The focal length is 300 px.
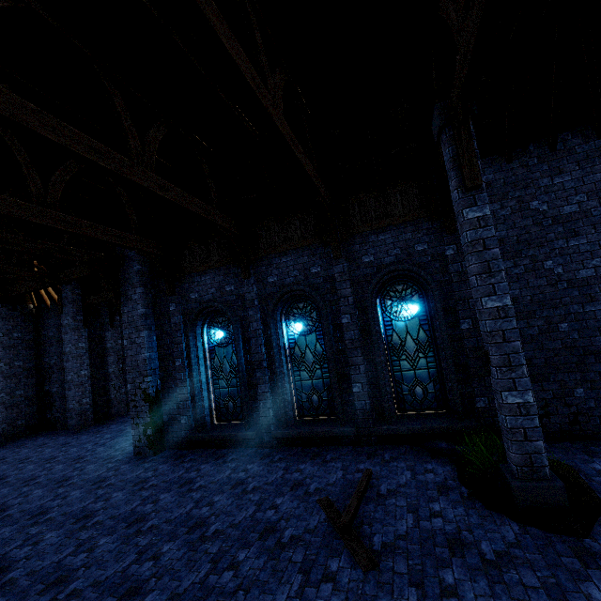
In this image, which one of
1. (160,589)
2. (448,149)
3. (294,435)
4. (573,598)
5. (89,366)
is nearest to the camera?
(573,598)

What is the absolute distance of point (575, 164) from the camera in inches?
280

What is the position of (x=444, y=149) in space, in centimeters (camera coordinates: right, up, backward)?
(270, 283, -563)

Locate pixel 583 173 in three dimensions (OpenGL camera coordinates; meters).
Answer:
(6.64, 2.99, -7.05)

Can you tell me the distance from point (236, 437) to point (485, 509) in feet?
21.6

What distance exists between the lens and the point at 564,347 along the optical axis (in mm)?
6988

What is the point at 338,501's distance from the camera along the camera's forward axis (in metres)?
5.82

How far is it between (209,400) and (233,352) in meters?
1.86

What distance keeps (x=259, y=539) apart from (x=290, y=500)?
1174mm

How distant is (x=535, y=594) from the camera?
3434 millimetres

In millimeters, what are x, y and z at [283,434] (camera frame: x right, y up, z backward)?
(-503, -3872, -8695)

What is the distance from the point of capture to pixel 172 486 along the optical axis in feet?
24.7

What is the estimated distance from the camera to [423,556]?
421 centimetres

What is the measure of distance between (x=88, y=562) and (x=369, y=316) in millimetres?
7466

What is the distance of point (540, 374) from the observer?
7.11m

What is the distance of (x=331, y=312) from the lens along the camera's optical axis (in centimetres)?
882

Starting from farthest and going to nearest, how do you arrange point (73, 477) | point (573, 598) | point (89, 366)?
point (89, 366)
point (73, 477)
point (573, 598)

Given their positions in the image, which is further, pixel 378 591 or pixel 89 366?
pixel 89 366

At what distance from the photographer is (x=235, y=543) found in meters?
5.07

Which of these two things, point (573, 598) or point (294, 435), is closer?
point (573, 598)

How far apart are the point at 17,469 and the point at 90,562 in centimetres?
877

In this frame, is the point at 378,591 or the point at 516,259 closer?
the point at 378,591

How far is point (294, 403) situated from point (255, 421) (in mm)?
1335
